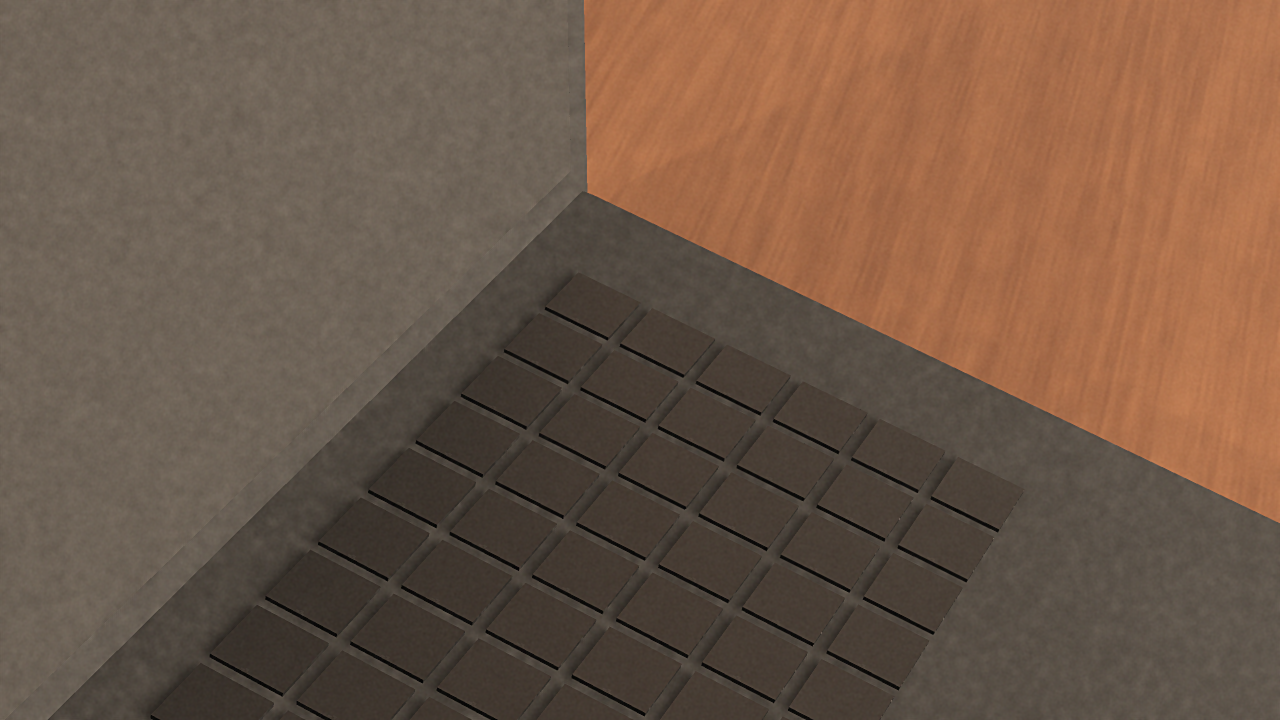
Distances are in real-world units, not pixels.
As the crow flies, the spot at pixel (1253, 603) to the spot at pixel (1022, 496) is five centimetres.
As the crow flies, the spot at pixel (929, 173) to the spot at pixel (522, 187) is fourteen centimetres.
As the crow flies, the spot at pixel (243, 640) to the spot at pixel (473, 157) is thirteen centimetres.
